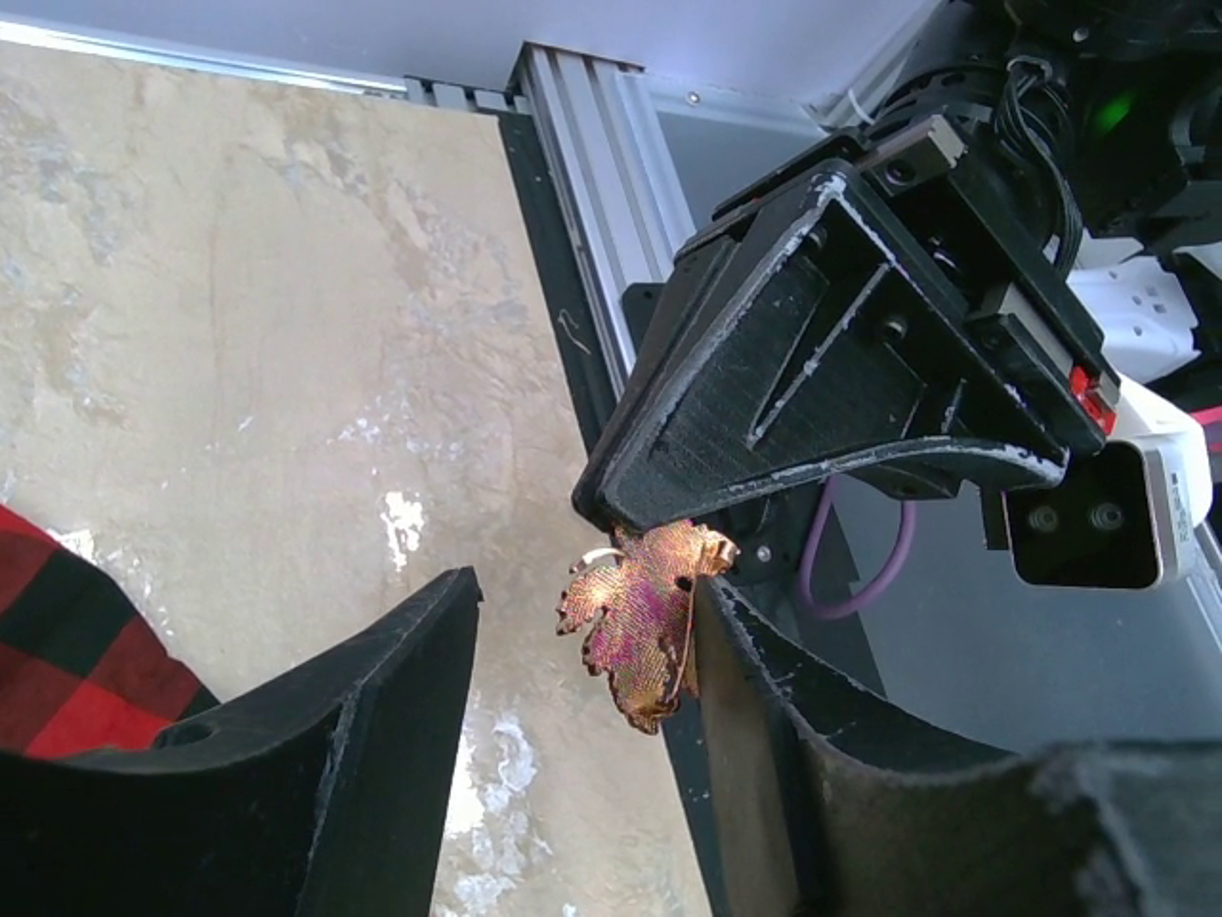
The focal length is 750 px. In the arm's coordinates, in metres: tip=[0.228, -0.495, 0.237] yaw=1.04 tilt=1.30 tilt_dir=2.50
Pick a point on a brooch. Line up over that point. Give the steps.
Brooch: pixel (648, 616)
Spot straight below the gripper: (582, 587)
Error right in the picture ≈ 0.012 m
Error up in the picture ≈ -0.005 m
Picture right, in the arm's axes = (cos(yaw), sin(yaw)) = (cos(1.04), sin(1.04)) = (0.506, 0.862)
Picture up, in the arm's axes = (-sin(yaw), cos(yaw)) = (-0.862, 0.506)
Move = error right × picture right + error up × picture up = 0.012 × (0.506, 0.862) + (-0.005) × (-0.862, 0.506) = (0.010, 0.008) m
Target = tip + move = (0.228, -0.495) + (0.010, 0.008) = (0.238, -0.487) m
Length of the move = √(0.010² + 0.008²) = 0.013 m
Already lined up (within 0.02 m)? 0.013 < 0.02, so yes
